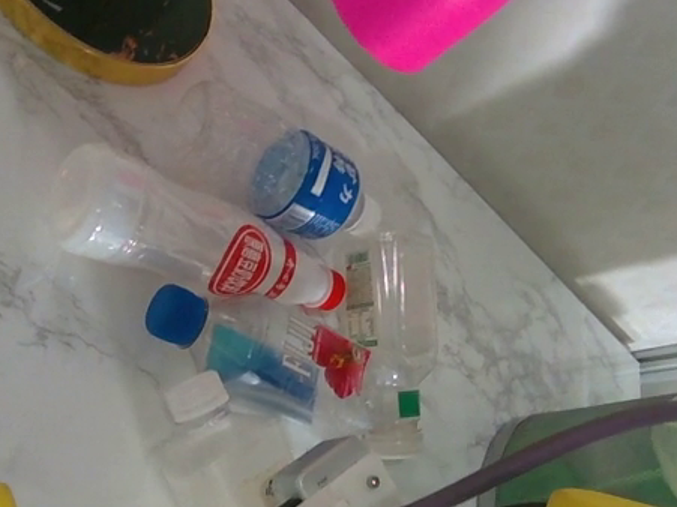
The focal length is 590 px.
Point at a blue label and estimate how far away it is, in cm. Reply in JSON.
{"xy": [321, 207], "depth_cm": 38.1}
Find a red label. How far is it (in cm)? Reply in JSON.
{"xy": [240, 272], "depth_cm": 33.4}
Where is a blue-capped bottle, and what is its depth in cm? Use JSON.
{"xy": [231, 149], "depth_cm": 41.1}
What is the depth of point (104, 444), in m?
0.313
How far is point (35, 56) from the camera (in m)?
0.330
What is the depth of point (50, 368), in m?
0.302
